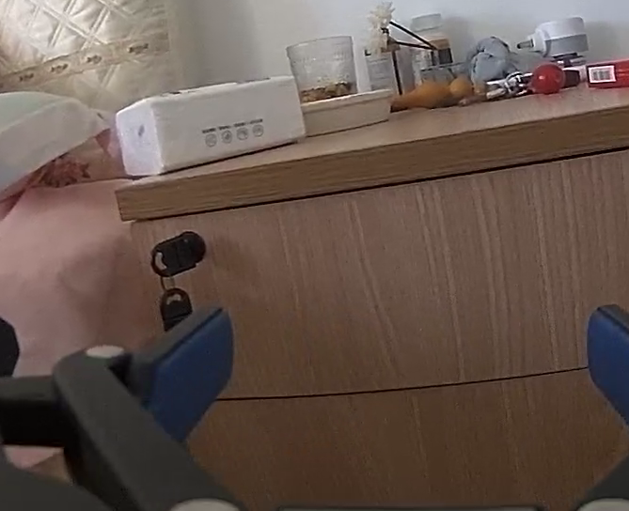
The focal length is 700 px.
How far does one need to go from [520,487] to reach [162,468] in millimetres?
468

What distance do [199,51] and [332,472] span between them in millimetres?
615

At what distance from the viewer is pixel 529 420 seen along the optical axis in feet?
1.526

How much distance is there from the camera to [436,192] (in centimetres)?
43.8

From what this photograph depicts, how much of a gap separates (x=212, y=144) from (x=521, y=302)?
0.876 feet

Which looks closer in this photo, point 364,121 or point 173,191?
point 173,191

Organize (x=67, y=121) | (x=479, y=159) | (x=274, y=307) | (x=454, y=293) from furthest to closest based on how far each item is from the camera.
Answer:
(x=67, y=121) → (x=274, y=307) → (x=454, y=293) → (x=479, y=159)

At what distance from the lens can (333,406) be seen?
50.4cm

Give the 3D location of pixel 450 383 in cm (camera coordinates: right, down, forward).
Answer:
(9.2, 9.1, 47.5)

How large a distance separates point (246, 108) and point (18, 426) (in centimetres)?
49.2

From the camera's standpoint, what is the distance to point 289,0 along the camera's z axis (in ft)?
2.904

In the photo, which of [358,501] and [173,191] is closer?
[173,191]

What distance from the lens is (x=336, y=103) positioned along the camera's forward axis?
2.108 ft

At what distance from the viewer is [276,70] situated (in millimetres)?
915

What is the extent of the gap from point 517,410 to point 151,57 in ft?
1.974

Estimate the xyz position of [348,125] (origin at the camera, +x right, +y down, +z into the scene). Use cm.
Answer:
(3.1, -12.1, 64.5)

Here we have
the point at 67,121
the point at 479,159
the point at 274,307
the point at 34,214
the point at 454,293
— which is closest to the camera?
the point at 479,159

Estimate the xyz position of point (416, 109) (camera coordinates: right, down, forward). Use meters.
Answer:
(0.112, -0.160, 0.750)

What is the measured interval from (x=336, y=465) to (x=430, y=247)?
0.190 meters

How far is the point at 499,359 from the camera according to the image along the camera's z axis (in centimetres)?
45.8

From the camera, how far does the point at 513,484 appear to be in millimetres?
483

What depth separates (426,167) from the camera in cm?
43.0
